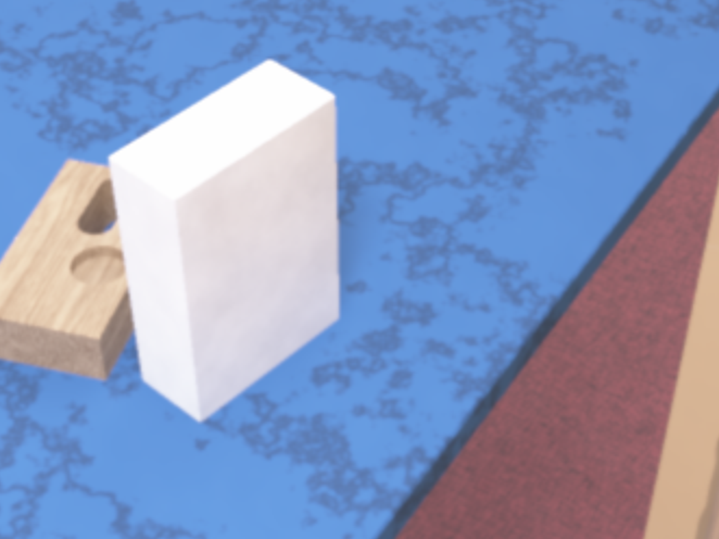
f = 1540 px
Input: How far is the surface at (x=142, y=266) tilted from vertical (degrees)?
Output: 0 degrees
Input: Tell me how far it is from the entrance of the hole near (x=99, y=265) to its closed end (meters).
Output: 0.010 meters
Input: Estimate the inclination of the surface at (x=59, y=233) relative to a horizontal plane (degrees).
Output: 0 degrees
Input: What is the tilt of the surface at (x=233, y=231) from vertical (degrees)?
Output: 0 degrees
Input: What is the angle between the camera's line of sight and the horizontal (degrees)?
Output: 42 degrees
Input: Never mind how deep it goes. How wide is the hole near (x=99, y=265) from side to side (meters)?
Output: 0.041 meters
